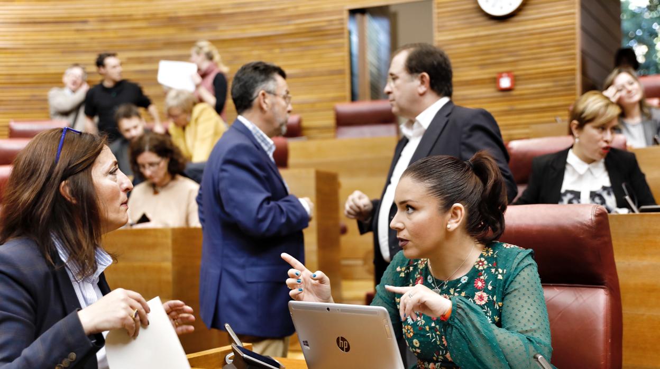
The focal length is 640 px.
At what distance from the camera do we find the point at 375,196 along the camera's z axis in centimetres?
420

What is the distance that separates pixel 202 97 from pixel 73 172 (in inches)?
124

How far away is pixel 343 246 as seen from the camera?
427cm

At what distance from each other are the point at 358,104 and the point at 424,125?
126 inches

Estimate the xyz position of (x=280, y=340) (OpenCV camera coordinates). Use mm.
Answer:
(-158, 498, 2051)

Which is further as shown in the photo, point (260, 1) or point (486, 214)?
point (260, 1)

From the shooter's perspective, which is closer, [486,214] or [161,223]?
[486,214]

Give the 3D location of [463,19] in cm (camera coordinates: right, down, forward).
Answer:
(114, -141, 548)

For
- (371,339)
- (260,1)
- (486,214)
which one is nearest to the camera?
(371,339)

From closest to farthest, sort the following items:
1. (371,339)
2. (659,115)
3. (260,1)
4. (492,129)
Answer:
(371,339) < (492,129) < (659,115) < (260,1)

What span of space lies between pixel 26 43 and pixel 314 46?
2.95m

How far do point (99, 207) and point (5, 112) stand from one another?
19.8 ft

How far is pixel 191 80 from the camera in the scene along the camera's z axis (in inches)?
167

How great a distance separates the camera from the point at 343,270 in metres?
4.28

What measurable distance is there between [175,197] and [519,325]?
6.44 feet

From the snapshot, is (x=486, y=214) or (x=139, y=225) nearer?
(x=486, y=214)

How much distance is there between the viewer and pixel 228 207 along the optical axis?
77.8 inches

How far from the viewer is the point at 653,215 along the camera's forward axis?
1772mm

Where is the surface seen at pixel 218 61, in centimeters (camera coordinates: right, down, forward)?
(-81, -89, 465)

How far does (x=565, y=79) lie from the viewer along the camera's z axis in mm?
5164

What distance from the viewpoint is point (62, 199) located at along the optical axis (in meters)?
1.22

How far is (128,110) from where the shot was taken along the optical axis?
3928 mm

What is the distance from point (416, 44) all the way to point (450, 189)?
966mm
